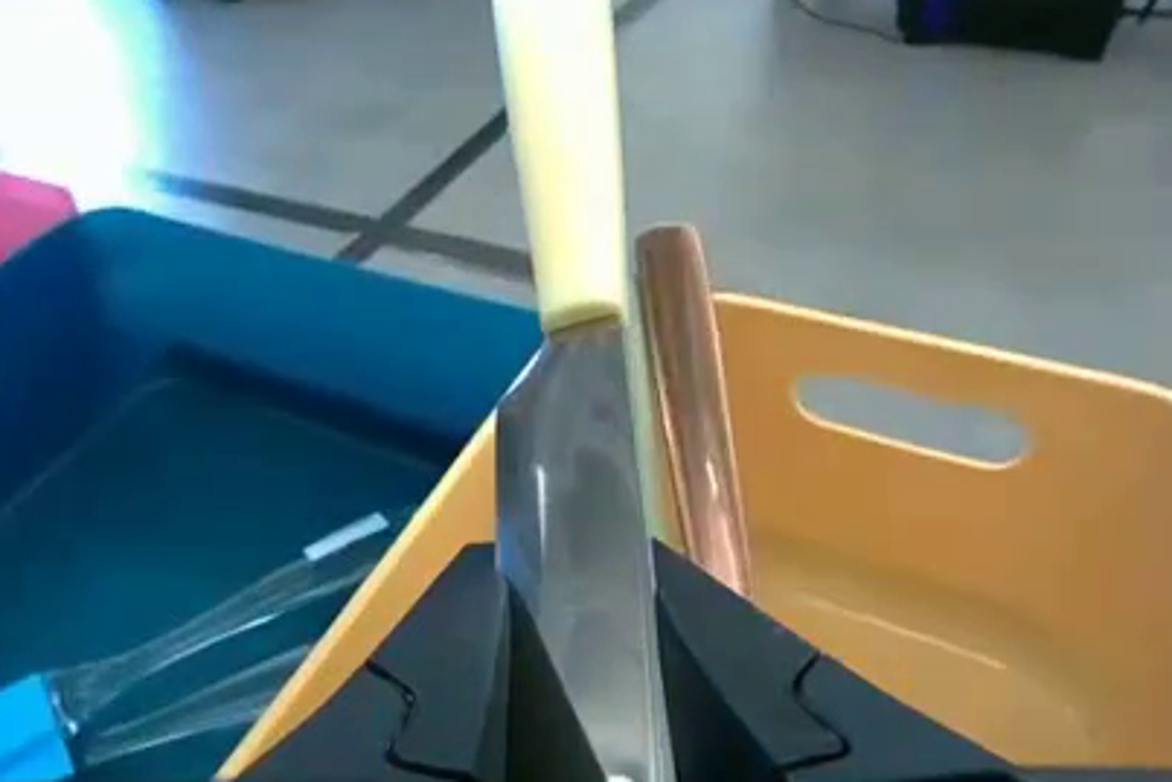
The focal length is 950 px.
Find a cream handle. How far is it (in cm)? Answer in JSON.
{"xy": [554, 114], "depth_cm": 12.7}
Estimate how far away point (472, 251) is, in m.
1.853
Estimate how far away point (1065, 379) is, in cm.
17.1
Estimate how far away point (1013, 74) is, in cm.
214.6
